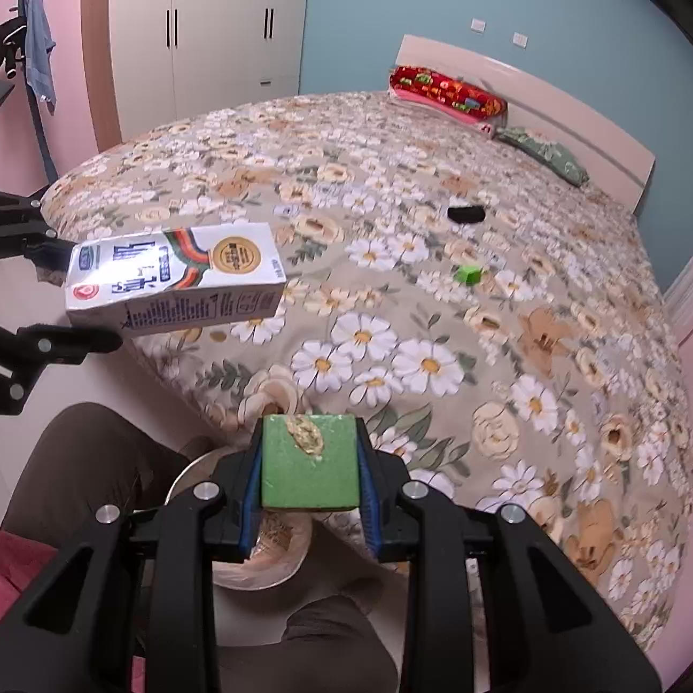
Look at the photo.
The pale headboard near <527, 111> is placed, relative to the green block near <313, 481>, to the right in this shot.
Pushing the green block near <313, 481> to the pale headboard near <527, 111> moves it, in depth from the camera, farther
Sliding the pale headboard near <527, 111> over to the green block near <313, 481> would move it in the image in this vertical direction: down.
